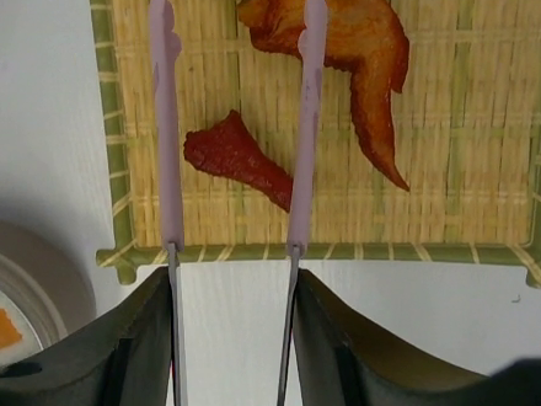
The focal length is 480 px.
<question>dist the surface at 408,112 to the mat at 455,161?</question>
<answer>Straight line: 3.2 cm.</answer>
<question>The mat at 455,161 — depth?</question>
<answer>23.3 cm from the camera.</answer>
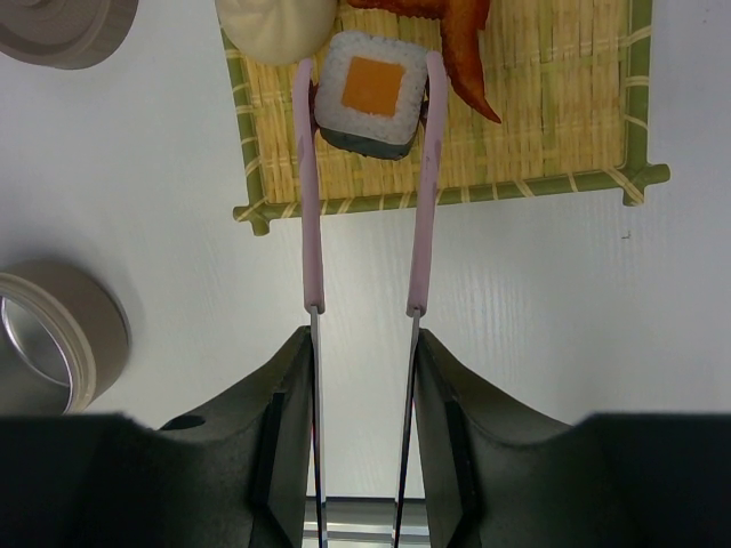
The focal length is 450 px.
<question>dist the yellow mat at 548,127 to the surface at 49,231?</question>
<answer>Straight line: 33.9 cm.</answer>
<question>The surface at 513,394 — depth?</question>
<answer>29.1 cm from the camera.</answer>
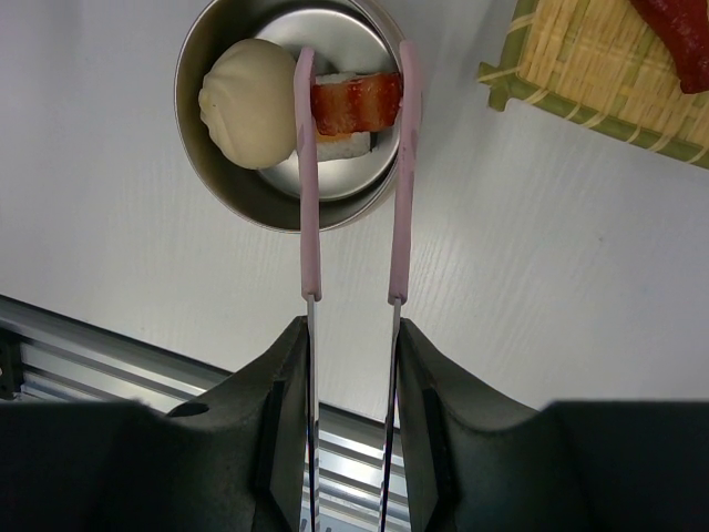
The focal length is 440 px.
<question>dist the surface at 589,161 to the cream ball at 249,102?</question>
<answer>Straight line: 17.3 cm.</answer>
<question>The surface at 103,299 — depth?</question>
<answer>32.4 cm from the camera.</answer>
